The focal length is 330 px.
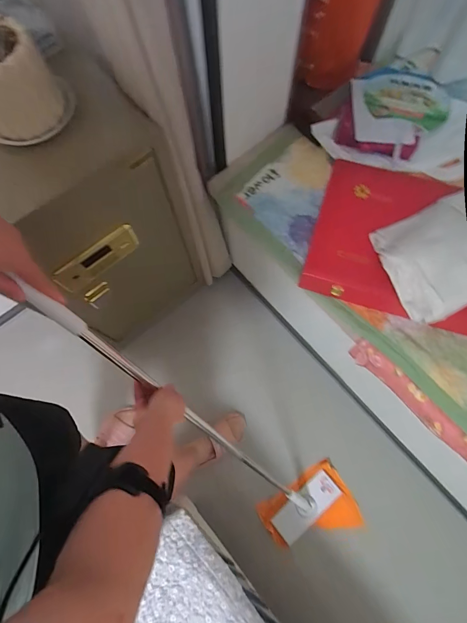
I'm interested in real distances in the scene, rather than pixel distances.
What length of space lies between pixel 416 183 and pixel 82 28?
2.679 feet

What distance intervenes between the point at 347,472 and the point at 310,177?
1.108 m

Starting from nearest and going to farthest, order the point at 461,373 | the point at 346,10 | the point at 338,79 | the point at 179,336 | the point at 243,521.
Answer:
the point at 461,373 < the point at 346,10 < the point at 338,79 < the point at 243,521 < the point at 179,336

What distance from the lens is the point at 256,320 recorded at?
54.53 inches

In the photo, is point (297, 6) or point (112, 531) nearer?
point (112, 531)

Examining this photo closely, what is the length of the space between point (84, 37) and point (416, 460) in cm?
158.9

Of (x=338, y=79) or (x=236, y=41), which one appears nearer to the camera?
(x=236, y=41)

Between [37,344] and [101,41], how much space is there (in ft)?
3.560

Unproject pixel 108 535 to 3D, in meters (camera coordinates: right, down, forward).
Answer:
(-0.115, 0.205, 0.300)

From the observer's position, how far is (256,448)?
4.533 feet

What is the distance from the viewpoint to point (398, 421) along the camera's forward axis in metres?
1.237

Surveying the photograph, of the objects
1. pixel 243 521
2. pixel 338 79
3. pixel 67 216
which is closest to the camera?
pixel 67 216

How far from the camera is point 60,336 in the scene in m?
1.363

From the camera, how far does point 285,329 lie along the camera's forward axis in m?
1.366

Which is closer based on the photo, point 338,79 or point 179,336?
point 338,79

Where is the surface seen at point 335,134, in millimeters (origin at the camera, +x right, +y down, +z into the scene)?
(262, -454, 839)

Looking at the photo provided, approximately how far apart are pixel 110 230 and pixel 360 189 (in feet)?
1.906

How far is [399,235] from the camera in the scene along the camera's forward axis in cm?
68.9

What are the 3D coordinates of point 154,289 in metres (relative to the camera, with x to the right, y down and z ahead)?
(-0.328, -0.092, 1.361)

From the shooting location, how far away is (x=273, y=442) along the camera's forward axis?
137.4 cm

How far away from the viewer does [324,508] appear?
1054mm

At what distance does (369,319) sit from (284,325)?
64.2cm

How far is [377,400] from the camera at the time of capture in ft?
4.153
